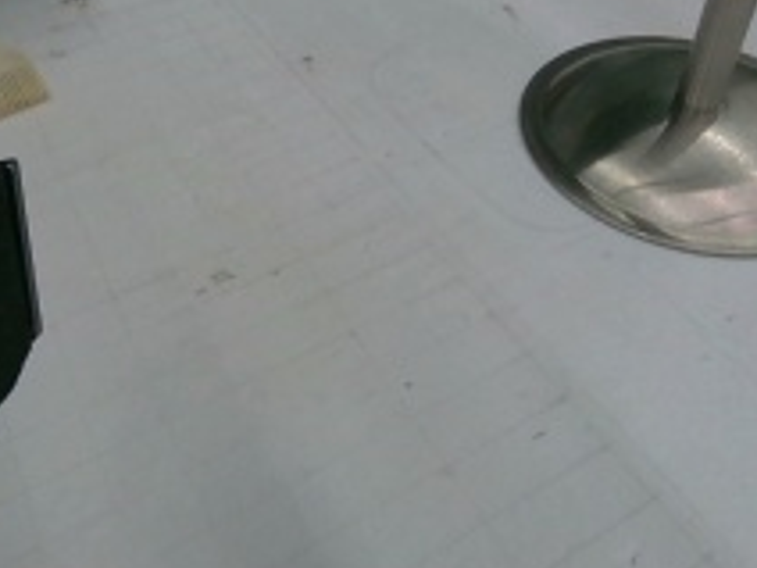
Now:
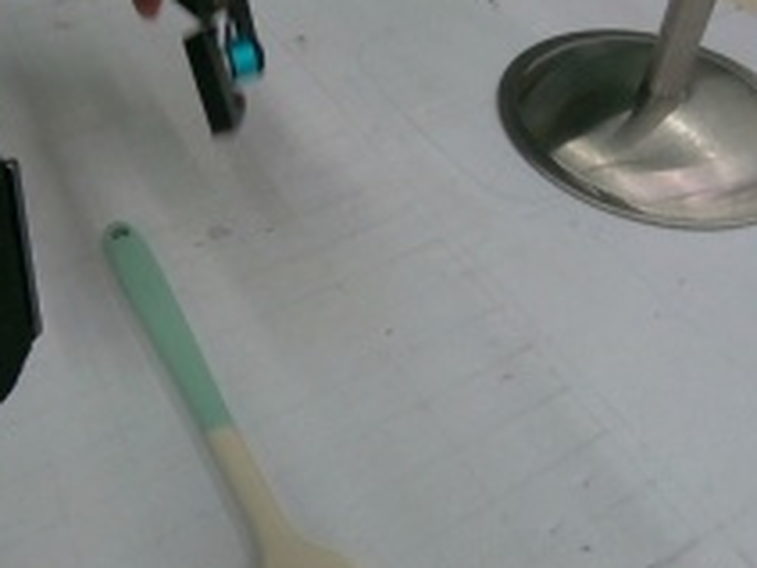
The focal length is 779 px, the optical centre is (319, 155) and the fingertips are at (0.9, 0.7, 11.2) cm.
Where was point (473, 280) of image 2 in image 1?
[499, 323]
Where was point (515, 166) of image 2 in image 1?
[541, 191]
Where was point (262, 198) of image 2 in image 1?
[267, 237]
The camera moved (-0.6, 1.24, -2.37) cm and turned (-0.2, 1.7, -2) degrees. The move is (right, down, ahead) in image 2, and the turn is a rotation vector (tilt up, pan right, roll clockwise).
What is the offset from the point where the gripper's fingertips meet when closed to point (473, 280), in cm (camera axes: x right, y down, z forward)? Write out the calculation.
Match in image 1: (499, 323)
Lens distortion: small
With the camera's turn undone = (499, 323) rotated by (0.2, -1.7, 2) degrees = (469, 325)
Shift in y = 325 − 280 = 45 px
Pixels from centre = 325 − 155 = 170 px
Depth = (focal length × move down − pixels from centre × move ahead) ÷ shift = (779 × 1.24 − 170 × (-2.37)) ÷ 45 = (965.96 − (-402.9)) ÷ 45 = 1368.86 ÷ 45 = 30.4 cm
Right of the camera = (x − centre x) × depth ÷ focal length = (473 − 319) × 30.4 ÷ 779 = 6.0 cm
Down from the camera = (y − centre y) × depth ÷ focal length = (280 − 155) × 30.4 ÷ 779 = 4.9 cm
From the fingertips = (right, down, depth) − fingertips = (6.0, 4.9, 30.4) − (0.9, 0.7, 11.2) = (5.1, 4.2, 19.2) cm
Is that point where the fingertips would close? no
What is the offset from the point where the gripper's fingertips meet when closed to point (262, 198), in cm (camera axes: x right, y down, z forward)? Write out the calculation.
Match in image 1: (267, 237)
Lens distortion: small
With the camera's turn undone = (267, 237) rotated by (0.2, -1.7, 2) degrees = (241, 232)
Shift in y = 232 − 198 = 34 px
Pixels from centre = 232 − 155 = 77 px
Depth = (focal length × move down − pixels from centre × move ahead) ÷ shift = (779 × 1.24 − 77 × (-2.37)) ÷ 34 = (965.96 − (-182.49)) ÷ 34 = 1148.45 ÷ 34 = 33.8 cm
Right of the camera = (x − centre x) × depth ÷ focal length = (262 − 319) × 33.8 ÷ 779 = -2.5 cm
Down from the camera = (y − centre y) × depth ÷ focal length = (198 − 155) × 33.8 ÷ 779 = 1.9 cm
From the fingertips = (right, down, depth) − fingertips = (-2.5, 1.9, 33.8) − (0.9, 0.7, 11.2) = (-3.4, 1.2, 22.6) cm
Is that point where the fingertips would close? no
